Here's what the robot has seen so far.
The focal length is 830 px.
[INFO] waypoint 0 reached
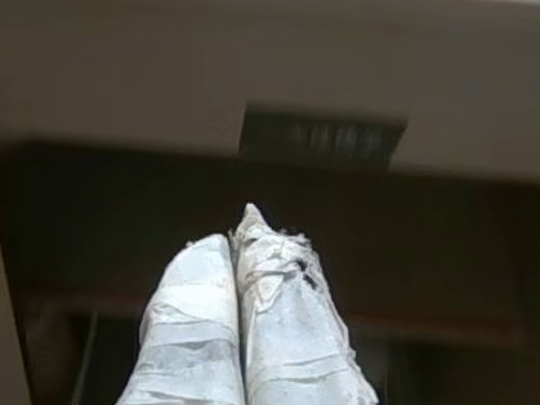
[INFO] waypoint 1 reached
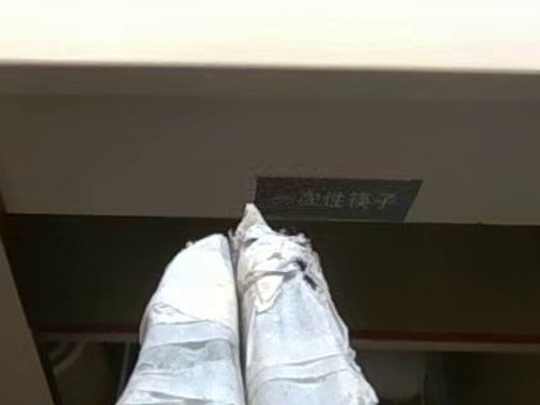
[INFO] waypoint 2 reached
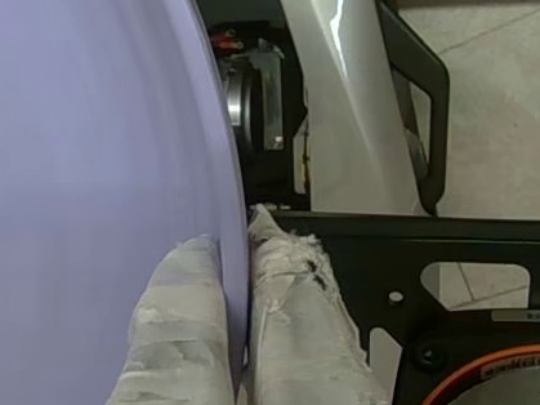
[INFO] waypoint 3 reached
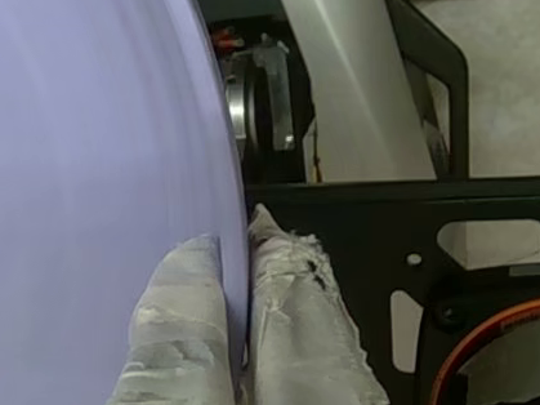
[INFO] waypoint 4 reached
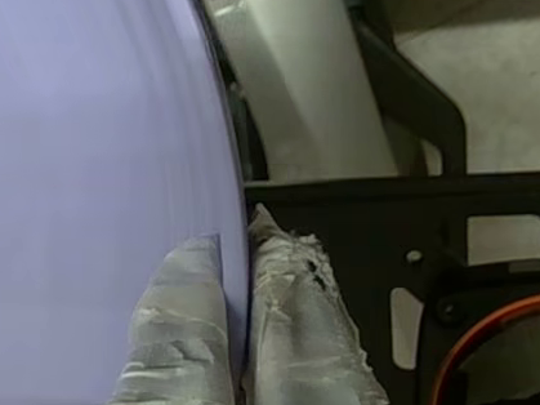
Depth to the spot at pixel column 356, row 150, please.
23.9 inches
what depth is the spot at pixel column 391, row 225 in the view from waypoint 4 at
11.6 inches
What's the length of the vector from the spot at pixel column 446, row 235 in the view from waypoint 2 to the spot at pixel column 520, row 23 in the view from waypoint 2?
28.7 inches
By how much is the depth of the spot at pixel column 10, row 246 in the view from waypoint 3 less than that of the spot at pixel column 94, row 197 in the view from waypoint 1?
7.2 inches
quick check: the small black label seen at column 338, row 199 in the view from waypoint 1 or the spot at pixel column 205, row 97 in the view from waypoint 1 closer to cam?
the spot at pixel column 205, row 97 in the view from waypoint 1
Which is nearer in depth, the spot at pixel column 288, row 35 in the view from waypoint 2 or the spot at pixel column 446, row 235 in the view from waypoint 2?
the spot at pixel column 446, row 235 in the view from waypoint 2
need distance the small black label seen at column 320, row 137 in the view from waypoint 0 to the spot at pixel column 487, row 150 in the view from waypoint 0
2.9 inches
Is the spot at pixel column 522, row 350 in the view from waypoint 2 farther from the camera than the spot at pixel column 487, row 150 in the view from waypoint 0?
no
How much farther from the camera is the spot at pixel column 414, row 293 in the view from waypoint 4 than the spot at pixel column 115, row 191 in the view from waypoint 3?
5.5 inches
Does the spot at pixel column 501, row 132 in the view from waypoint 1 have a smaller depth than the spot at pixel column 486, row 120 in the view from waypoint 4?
yes
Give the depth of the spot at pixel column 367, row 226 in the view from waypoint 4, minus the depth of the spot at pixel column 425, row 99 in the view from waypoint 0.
-2.3 inches
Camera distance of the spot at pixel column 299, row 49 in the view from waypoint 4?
23.3 inches
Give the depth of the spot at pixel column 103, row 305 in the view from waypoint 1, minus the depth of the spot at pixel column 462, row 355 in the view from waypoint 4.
16.5 inches
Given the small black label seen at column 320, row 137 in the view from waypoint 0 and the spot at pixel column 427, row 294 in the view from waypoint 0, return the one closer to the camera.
the small black label seen at column 320, row 137 in the view from waypoint 0
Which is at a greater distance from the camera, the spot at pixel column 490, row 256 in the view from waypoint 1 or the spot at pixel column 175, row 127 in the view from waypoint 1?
the spot at pixel column 490, row 256 in the view from waypoint 1
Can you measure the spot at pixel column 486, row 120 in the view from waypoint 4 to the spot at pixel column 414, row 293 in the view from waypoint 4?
20.7 inches
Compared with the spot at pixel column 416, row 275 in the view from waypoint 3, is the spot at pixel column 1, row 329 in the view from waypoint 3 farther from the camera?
no
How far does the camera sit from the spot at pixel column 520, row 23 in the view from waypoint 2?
37.9 inches
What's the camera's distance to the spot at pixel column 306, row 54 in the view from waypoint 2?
31.8 inches
